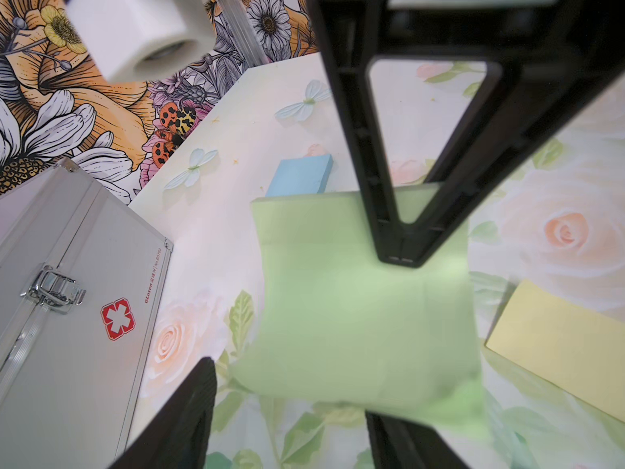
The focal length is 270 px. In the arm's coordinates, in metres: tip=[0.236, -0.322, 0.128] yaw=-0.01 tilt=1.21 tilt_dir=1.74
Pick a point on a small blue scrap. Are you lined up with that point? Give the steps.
Small blue scrap: pixel (301, 175)
Where the gripper would land if lowered vertically: (369, 417)
Gap right in the image ≈ -0.042 m
Gap up in the image ≈ 0.244 m
Image right, in the arm's axes = (cos(yaw), sin(yaw)) = (cos(-0.01), sin(-0.01)) = (1.000, -0.010)
Image up, in the arm's axes = (-sin(yaw), cos(yaw)) = (0.010, 1.000)
Move = gap right × image right + gap up × image up = -0.042 × (1.000, -0.010) + 0.244 × (0.010, 1.000) = (-0.040, 0.244) m
New position = tip + move = (0.236, -0.322) + (-0.040, 0.244) = (0.196, -0.078) m
Distance to move = √((-0.040)² + 0.244²) = 0.247 m
Lined up (within 0.02 m)? 0.247 ≥ 0.02, so no
